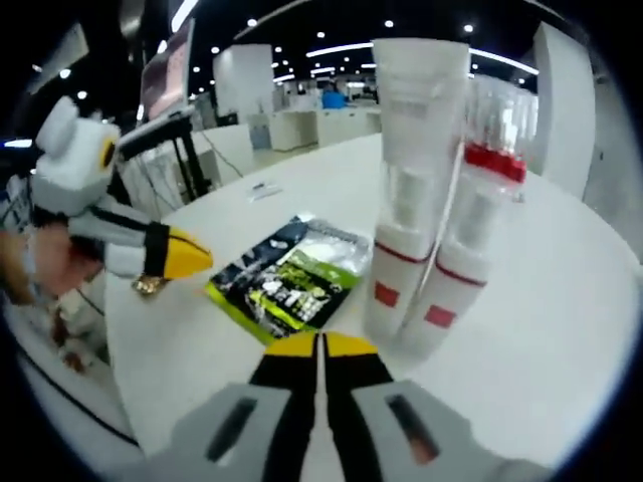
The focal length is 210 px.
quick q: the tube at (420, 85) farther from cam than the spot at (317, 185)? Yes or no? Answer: no
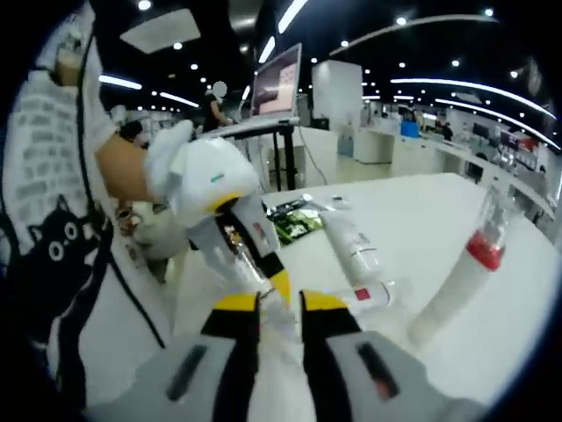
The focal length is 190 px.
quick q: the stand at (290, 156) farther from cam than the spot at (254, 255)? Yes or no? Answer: yes
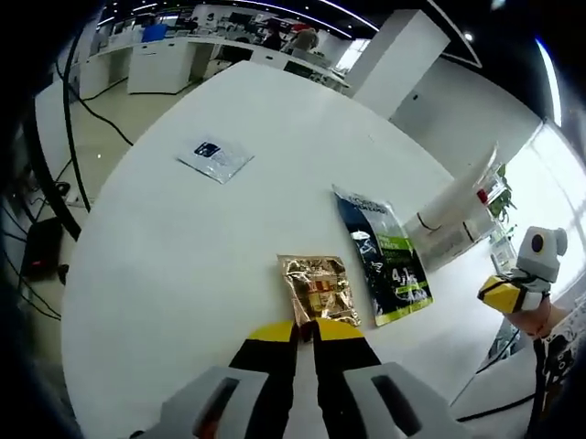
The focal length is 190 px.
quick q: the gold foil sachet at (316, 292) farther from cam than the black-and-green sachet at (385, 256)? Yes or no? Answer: no
